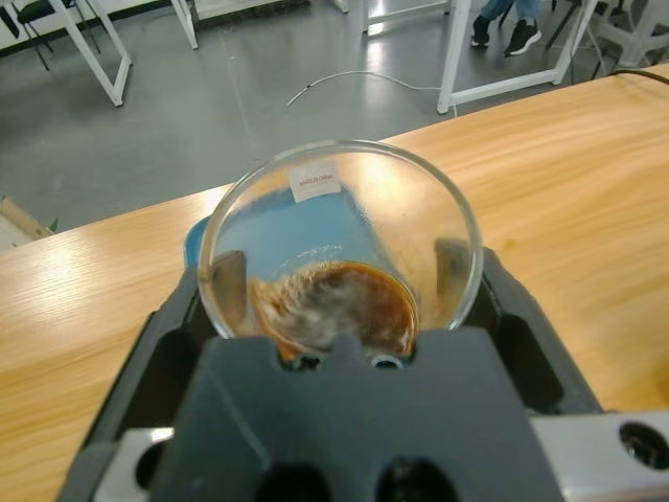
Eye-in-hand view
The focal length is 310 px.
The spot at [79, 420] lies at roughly 0.23 metres from the camera.
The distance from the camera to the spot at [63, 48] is 3.09 metres.
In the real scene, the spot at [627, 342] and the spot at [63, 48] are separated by 4.84 metres, point to point.
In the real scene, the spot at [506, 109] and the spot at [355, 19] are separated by 2.89 metres, point to point.
